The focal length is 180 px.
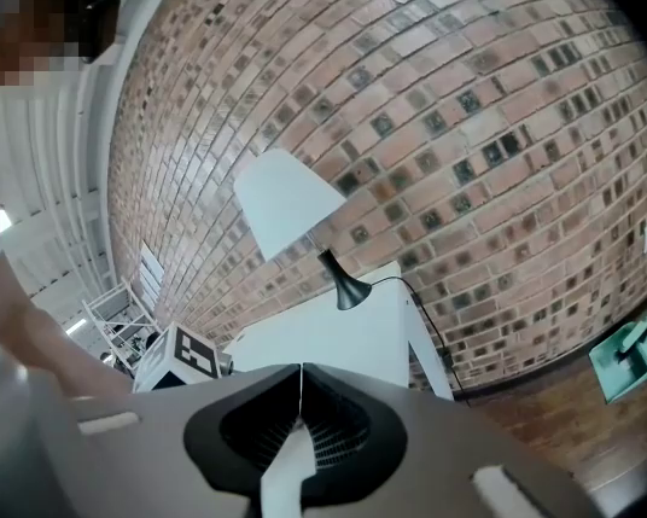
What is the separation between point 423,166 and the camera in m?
0.366

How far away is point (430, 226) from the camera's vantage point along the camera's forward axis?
0.412m

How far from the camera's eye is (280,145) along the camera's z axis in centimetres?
44.1

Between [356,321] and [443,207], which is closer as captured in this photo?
[356,321]

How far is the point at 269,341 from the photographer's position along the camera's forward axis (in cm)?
51.0

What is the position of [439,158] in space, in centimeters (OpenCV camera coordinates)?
(25.7, -22.0, 34.7)

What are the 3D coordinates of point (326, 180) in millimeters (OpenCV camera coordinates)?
(10, -200, 449)

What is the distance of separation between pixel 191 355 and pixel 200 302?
1039 millimetres

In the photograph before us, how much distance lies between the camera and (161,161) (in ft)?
1.931

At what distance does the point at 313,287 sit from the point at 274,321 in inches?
8.34

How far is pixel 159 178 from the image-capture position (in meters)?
0.631

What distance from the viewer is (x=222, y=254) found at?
27.04 inches

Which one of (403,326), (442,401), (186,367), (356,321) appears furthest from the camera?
(356,321)

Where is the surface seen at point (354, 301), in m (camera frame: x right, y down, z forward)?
(0.070, 0.093, 0.399)

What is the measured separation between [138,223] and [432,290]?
1651 millimetres

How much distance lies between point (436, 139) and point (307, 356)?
1.738 ft

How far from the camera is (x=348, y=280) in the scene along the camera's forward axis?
16.45 inches

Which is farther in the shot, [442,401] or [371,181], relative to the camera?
[371,181]

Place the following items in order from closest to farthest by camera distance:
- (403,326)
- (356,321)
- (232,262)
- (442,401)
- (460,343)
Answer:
1. (442,401)
2. (403,326)
3. (356,321)
4. (460,343)
5. (232,262)

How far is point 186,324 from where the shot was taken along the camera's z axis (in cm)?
121.6

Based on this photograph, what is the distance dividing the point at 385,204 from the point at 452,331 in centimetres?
43.8

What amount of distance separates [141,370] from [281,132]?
54.9 cm

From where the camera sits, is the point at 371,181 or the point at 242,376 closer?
the point at 242,376
